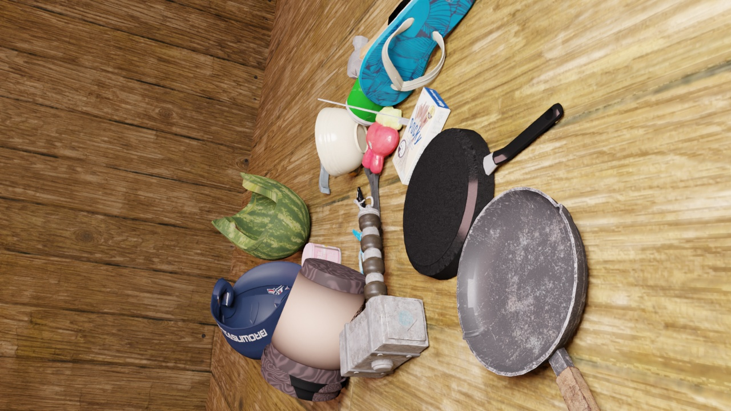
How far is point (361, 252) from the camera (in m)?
1.01
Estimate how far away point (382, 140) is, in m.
1.00
